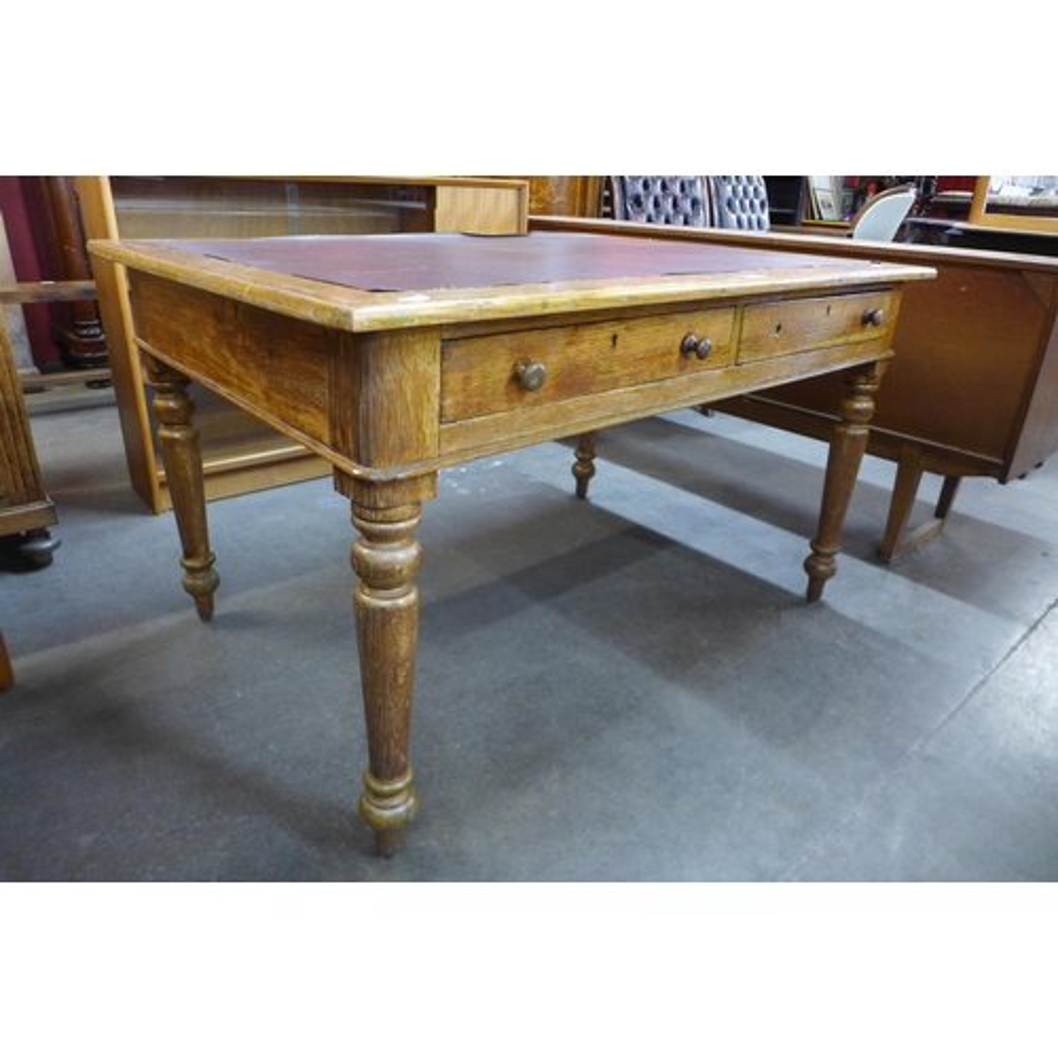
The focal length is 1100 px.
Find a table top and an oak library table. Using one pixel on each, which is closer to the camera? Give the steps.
Table top: at (483, 271), depth ≈ 182.9 cm
Oak library table: at (477, 386), depth ≈ 164.7 cm
Compare the depths: 164.7 < 182.9
Answer: oak library table
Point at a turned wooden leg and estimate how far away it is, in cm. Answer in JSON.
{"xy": [386, 650], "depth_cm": 173.1}
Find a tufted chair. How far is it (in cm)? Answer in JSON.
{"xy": [661, 199], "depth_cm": 464.8}
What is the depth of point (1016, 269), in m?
2.604
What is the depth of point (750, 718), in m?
2.321
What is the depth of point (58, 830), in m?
1.925
